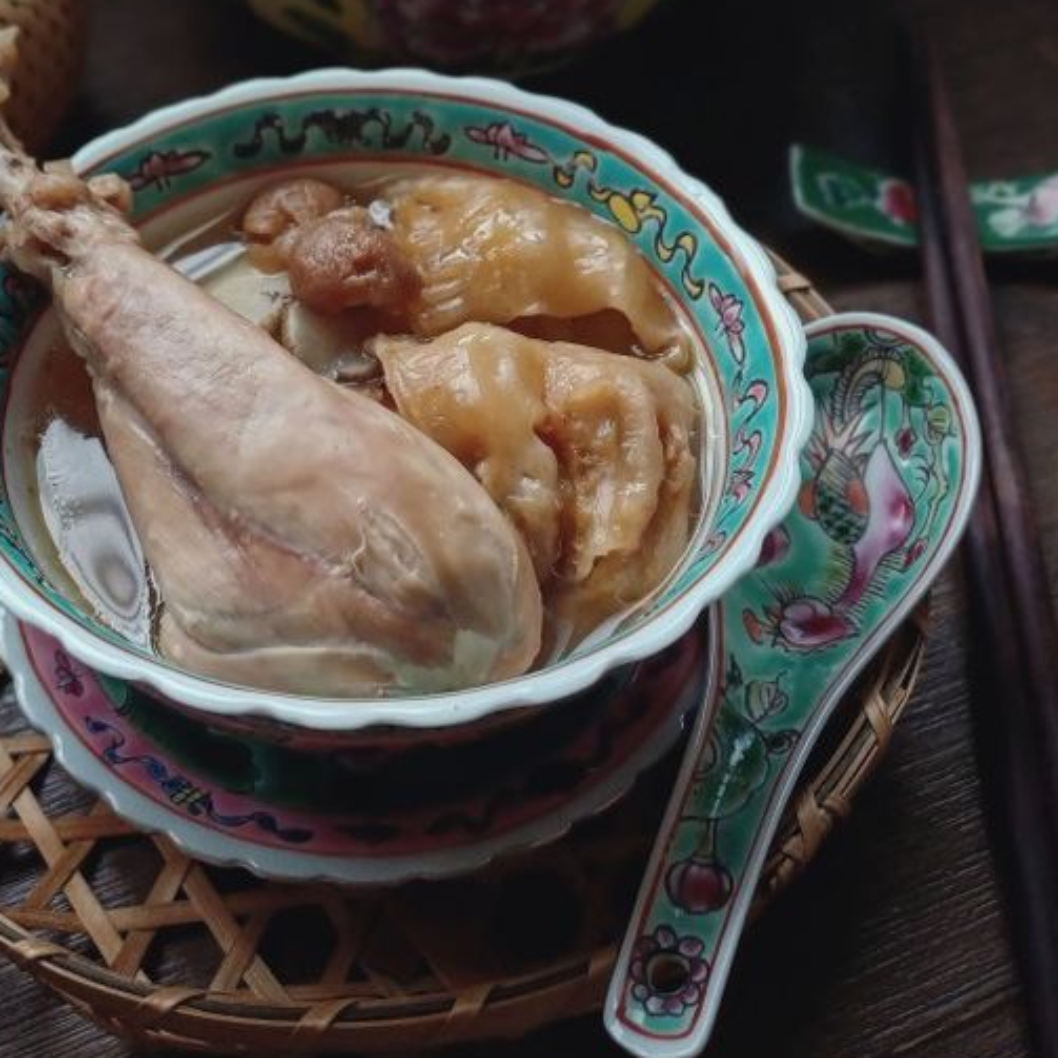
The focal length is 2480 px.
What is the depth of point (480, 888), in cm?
43.7
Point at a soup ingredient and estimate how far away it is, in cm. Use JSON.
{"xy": [236, 440], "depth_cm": 41.8}
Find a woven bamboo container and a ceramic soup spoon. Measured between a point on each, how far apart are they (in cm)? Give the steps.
Woven bamboo container: at (129, 878), depth ≈ 44.9 cm
Ceramic soup spoon: at (794, 653), depth ≈ 45.0 cm
Offset in the image plane ≈ 12.7 cm
Depth offset = 45.0 - 44.9 = 0.1 cm
Straight-line distance = sqrt(offset in the image plane^2 + depth offset^2) = sqrt(12.7^2 + 0.1^2) = 12.7 cm
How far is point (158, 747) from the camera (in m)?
0.444
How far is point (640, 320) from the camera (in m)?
0.456
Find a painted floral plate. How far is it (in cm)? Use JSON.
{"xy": [350, 785], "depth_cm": 43.3}
